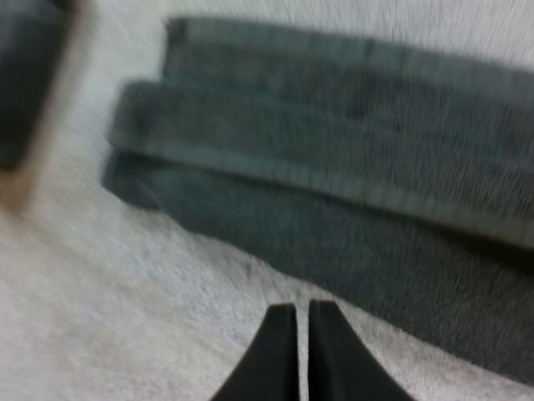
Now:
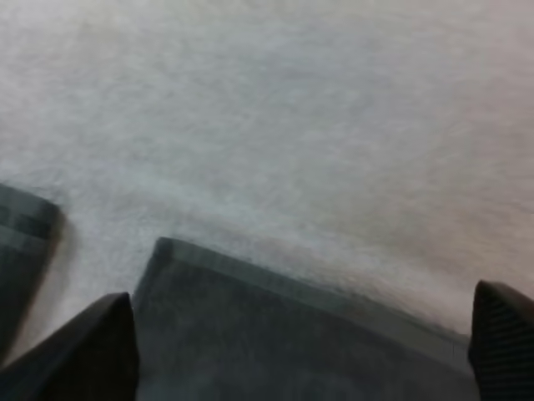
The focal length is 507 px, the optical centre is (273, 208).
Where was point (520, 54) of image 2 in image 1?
out of view
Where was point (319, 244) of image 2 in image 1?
out of view
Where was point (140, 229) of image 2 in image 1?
out of view
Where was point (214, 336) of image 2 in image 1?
[229, 73]
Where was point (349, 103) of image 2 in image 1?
out of view
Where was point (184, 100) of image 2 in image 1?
out of view
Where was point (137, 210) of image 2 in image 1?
out of view
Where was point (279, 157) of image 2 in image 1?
out of view
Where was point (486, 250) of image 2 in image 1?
out of view
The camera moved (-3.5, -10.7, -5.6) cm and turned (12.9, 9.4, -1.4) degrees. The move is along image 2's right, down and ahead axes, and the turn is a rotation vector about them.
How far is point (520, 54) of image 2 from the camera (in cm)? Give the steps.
Match in image 1: out of view, so can't triangulate
Depth by eye ≈ 37.0 cm
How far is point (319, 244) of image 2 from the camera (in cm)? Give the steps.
Match in image 1: out of view, so can't triangulate
Depth by eye ≈ 37.6 cm
